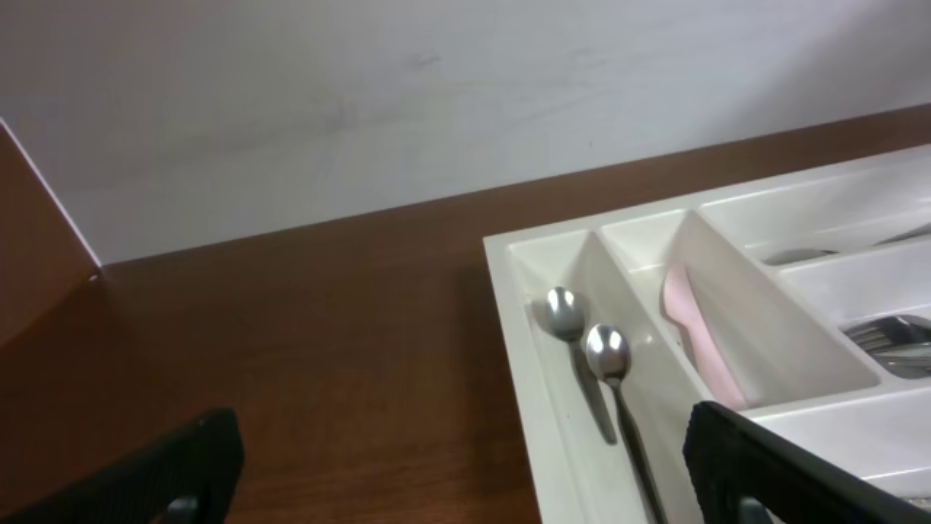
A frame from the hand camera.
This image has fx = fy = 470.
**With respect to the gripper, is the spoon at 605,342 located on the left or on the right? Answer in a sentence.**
To grasp the spoon at 605,342, the jaws have to slide right.

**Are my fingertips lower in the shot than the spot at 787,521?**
No.

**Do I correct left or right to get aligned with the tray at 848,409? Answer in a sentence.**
Relative to my fingers, the tray at 848,409 is on my right.

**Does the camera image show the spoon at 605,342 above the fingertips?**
Yes.

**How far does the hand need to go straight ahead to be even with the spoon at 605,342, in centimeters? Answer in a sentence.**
Counting only the direction the gripper points, the spoon at 605,342 is ahead of the jaw tips by 18.7 centimeters.

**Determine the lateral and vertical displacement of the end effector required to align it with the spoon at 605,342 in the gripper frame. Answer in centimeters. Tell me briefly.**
It's 9.2 centimeters to the right and 11.2 centimeters down.

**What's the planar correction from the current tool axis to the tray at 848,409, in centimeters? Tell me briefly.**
Shift 17.9 centimeters to the right and 8.5 centimeters down.

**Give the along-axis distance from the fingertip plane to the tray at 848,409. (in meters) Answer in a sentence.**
The along-axis distance from the fingertips to the tray at 848,409 works out to 0.096 meters.

